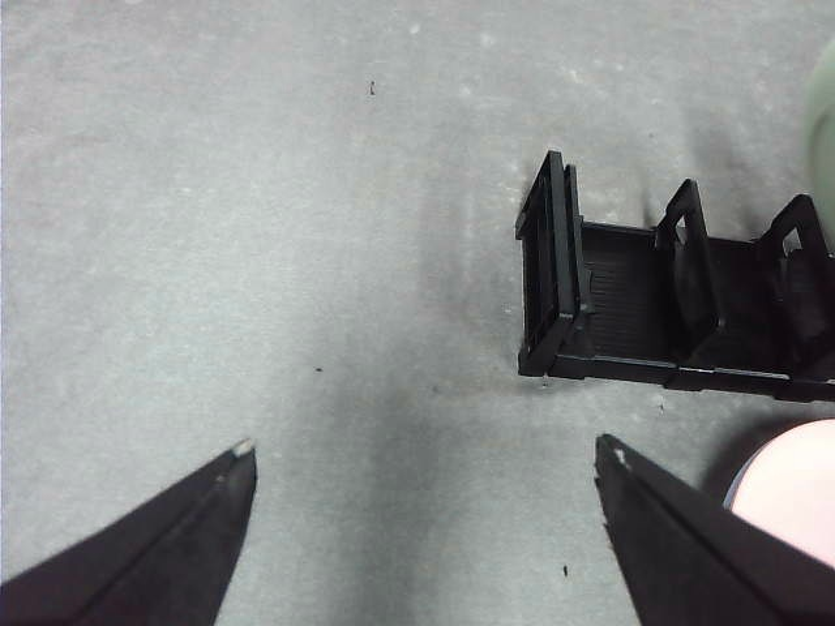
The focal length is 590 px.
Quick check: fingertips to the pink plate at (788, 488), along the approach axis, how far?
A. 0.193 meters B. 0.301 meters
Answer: A
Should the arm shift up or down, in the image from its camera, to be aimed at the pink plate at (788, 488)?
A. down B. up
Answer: A
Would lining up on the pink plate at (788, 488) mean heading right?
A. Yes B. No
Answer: A
